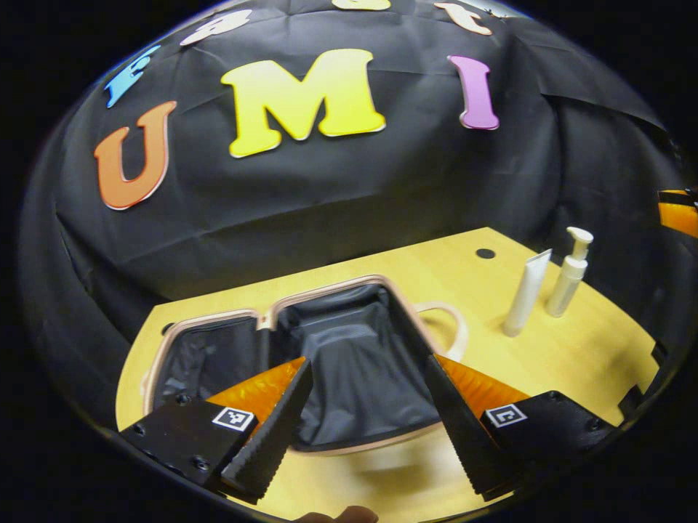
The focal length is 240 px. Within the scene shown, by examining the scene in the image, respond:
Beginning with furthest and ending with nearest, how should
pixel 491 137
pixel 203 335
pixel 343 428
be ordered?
pixel 491 137, pixel 203 335, pixel 343 428

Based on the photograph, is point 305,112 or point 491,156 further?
point 491,156

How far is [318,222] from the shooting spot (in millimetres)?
500

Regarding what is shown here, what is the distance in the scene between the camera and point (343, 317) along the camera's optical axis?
0.390 metres

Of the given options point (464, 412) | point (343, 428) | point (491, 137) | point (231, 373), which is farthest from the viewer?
point (491, 137)

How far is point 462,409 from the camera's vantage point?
68 mm

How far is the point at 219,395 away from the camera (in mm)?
78

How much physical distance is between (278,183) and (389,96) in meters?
0.328

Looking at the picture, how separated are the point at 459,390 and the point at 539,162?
825mm

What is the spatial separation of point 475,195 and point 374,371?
1.825 ft

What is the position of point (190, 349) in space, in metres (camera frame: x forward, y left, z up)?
(0.307, 0.284, -0.172)

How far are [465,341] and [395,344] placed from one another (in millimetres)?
105

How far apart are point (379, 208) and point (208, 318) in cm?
44.4

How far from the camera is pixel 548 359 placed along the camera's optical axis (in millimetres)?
228

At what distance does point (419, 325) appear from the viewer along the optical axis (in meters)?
0.282

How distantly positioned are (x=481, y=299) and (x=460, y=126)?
1.553ft

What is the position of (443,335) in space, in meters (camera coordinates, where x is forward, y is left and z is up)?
(0.348, -0.157, -0.144)

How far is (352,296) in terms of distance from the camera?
0.391m

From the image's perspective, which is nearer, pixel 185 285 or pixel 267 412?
pixel 267 412

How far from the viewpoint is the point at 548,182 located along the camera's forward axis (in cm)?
52.5

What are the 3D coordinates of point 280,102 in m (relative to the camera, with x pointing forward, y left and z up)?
(0.351, 0.153, 0.369)

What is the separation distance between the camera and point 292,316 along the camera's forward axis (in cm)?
37.8

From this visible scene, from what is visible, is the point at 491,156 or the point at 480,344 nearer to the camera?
the point at 480,344
